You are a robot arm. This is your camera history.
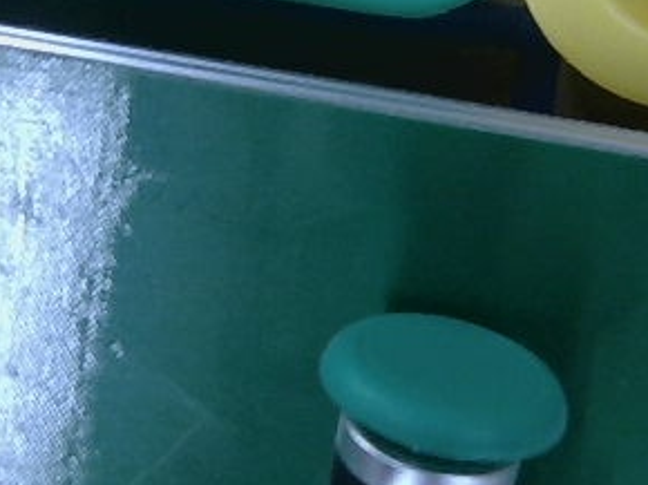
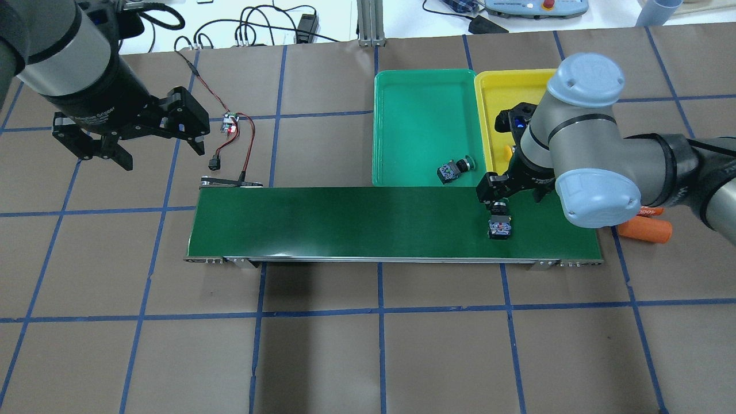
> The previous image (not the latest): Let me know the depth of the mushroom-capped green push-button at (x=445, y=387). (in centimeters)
Estimated at 16.3 cm.
